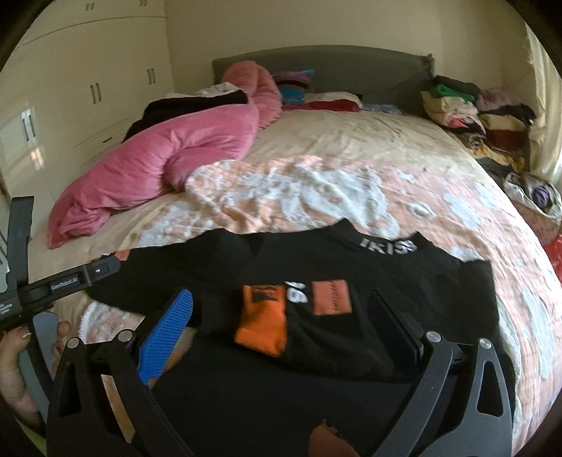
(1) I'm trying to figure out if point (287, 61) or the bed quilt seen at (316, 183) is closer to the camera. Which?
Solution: bed quilt seen at (316, 183)
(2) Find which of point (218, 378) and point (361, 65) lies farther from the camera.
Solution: point (361, 65)
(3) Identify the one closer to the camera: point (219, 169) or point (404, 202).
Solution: point (404, 202)
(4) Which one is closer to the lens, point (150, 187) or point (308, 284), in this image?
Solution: point (308, 284)
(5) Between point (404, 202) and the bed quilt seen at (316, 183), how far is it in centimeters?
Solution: 20.2
